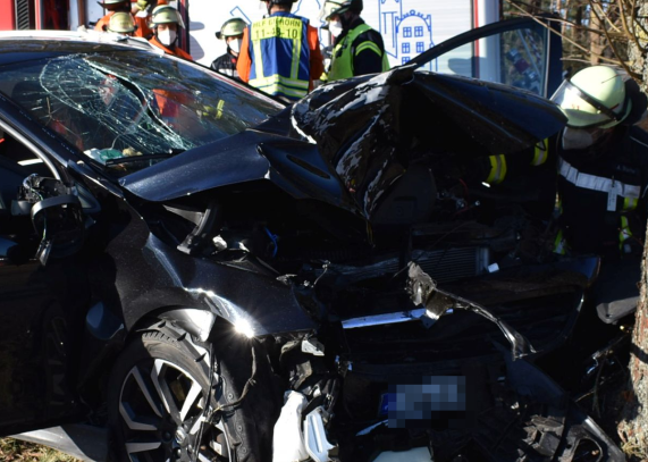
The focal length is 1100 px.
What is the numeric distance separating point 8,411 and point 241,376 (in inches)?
33.3

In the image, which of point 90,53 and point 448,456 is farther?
point 90,53

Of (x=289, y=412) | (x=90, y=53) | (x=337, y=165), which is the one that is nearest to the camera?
(x=289, y=412)

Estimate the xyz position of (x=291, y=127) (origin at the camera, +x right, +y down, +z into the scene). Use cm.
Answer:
(-13, -41, 433)

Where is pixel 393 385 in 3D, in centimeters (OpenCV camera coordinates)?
(23, 52, 372)

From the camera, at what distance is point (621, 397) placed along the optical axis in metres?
3.99

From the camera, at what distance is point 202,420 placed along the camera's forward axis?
11.8 ft

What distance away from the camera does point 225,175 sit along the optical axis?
12.2 feet

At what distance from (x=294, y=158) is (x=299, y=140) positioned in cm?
19

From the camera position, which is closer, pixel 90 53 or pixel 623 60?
pixel 623 60

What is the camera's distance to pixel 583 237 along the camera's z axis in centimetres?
498

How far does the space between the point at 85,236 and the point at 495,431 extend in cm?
156

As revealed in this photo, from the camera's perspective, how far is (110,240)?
3.84 m

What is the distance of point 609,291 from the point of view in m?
4.42

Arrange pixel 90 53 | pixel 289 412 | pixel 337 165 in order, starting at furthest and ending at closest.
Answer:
1. pixel 90 53
2. pixel 337 165
3. pixel 289 412

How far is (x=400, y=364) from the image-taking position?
376 centimetres

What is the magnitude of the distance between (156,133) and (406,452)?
1654mm

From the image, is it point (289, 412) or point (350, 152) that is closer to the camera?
point (289, 412)

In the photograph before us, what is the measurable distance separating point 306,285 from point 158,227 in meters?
0.57

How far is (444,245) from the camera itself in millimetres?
4422

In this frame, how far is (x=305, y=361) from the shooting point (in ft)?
11.7

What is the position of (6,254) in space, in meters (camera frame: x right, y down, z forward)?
(-1.08, 0.08, 3.69)

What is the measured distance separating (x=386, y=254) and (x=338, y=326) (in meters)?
0.57
